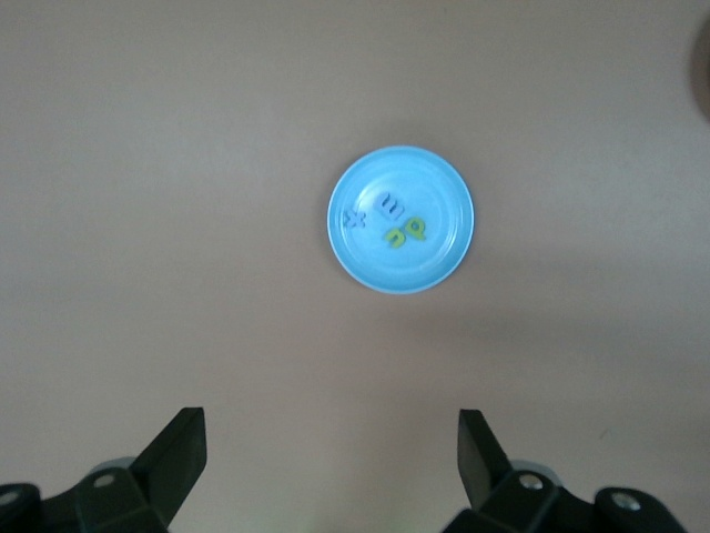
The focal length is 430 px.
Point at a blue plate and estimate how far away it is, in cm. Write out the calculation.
Pixel: (401, 219)
Opposite edges: (327, 220), (474, 220)
Span in the image = 474 - 327 = 147 px
Physical span ≈ 20.0 cm
Distance from the camera = focal length * physical span / span in the image = 430 * 20.0 / 147 = 58.5 cm
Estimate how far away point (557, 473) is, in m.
0.666
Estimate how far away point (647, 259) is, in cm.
61.1
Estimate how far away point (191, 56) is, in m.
0.584
